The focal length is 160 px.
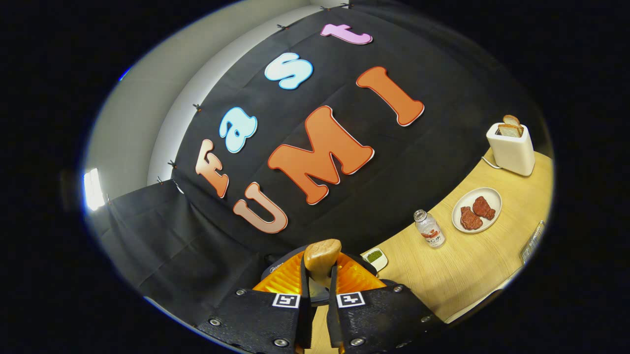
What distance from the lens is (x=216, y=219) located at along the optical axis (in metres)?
0.830

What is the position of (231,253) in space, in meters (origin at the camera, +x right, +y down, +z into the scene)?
(-0.504, 0.491, 0.739)

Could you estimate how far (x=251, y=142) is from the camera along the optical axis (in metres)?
0.634

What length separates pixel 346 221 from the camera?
0.662 m

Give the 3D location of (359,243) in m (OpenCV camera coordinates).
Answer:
(0.206, 0.347, 0.688)

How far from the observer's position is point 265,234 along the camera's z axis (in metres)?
0.839

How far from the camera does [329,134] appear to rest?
560 millimetres

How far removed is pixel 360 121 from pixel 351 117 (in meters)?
0.038

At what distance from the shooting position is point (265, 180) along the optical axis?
675 millimetres

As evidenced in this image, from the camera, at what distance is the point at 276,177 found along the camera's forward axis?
2.158 feet

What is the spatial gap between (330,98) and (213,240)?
103.4 cm

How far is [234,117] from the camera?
62.0 centimetres

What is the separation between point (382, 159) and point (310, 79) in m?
0.455

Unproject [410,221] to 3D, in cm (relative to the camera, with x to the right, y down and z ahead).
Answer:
(42.3, 21.4, 60.2)

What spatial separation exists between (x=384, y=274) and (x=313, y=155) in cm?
59.1

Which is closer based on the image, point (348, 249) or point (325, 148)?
point (325, 148)

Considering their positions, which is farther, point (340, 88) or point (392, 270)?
point (340, 88)

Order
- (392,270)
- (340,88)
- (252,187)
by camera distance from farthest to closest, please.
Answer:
(252,187) → (340,88) → (392,270)

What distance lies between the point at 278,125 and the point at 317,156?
21.4cm

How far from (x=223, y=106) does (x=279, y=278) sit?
85.4cm

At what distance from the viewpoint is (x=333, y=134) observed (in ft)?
1.826

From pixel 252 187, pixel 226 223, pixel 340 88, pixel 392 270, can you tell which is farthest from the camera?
pixel 226 223

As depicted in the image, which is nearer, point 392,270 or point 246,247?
point 392,270
